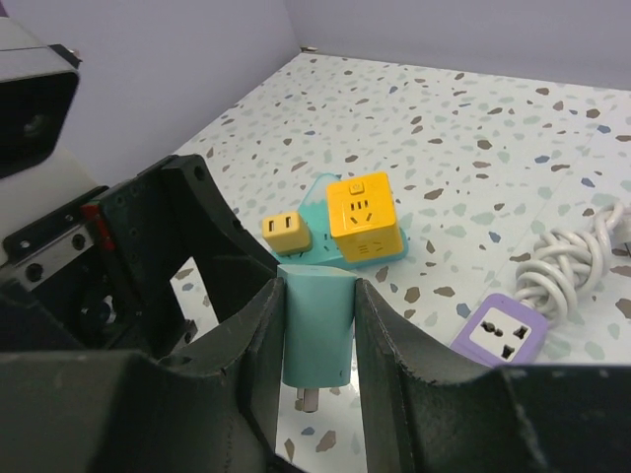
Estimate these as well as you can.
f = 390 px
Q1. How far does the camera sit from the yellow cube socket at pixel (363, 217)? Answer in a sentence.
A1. Seen from the camera, the yellow cube socket at pixel (363, 217) lies at a depth of 34.1 cm.

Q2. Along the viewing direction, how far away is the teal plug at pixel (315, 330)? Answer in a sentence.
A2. Looking through the camera, the teal plug at pixel (315, 330) is about 12.8 cm away.

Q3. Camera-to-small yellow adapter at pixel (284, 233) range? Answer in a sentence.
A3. Along the camera's viewing axis, the small yellow adapter at pixel (284, 233) is 37.7 cm out.

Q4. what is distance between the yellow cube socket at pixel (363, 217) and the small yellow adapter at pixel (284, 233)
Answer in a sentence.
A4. The segment joining the yellow cube socket at pixel (363, 217) and the small yellow adapter at pixel (284, 233) has a length of 8.2 cm.

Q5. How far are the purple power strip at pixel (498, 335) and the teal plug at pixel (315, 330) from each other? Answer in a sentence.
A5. Between the purple power strip at pixel (498, 335) and the teal plug at pixel (315, 330), the distance is 22.1 cm.

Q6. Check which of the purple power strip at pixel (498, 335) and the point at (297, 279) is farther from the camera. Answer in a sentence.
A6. Ranking the purple power strip at pixel (498, 335) and the point at (297, 279) by depth, the farther comes out as the purple power strip at pixel (498, 335).

